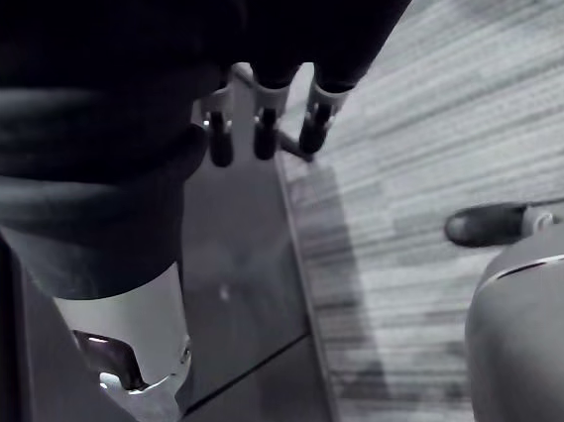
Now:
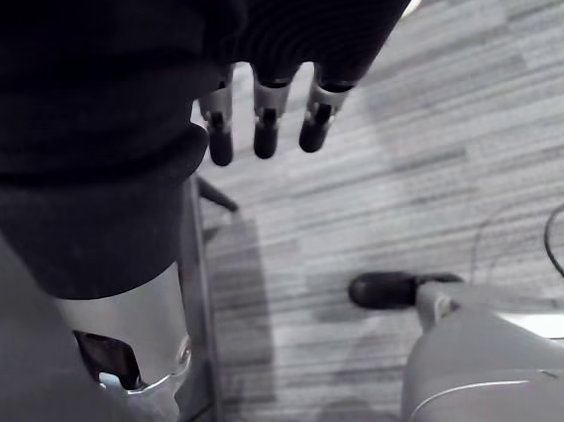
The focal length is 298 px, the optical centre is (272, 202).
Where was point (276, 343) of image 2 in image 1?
[363, 287]
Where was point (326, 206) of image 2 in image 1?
[412, 141]
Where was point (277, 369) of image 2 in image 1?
[366, 312]
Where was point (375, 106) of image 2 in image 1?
[466, 15]
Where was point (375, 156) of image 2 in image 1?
[469, 74]
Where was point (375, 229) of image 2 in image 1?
[473, 159]
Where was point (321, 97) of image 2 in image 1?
on the gripper
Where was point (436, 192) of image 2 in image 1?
[553, 106]
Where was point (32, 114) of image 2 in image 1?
on the gripper
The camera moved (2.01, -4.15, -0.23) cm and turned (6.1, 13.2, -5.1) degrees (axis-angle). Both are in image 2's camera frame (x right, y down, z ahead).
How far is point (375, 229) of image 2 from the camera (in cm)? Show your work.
In image 1: (473, 159)
Lens distortion: small
Without the rotation = (473, 159) rotated by (-6.1, -13.2, 5.1) degrees = (386, 207)
Shift in y = 207 − 229 = -22 px
Pixels from centre = 207 − 202 = 5 px
Depth = (focal length × move down − pixels from centre × move ahead) ÷ shift = (298 × (-4.15) − 5 × (-0.23)) ÷ (-22) = (-1236.7 − (-1.15)) ÷ (-22) = -1235.55 ÷ (-22) = 56.2 cm
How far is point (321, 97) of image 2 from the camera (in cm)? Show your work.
In image 1: it moves with the camera, so can't triangulate
Depth ≈ 12.9 cm
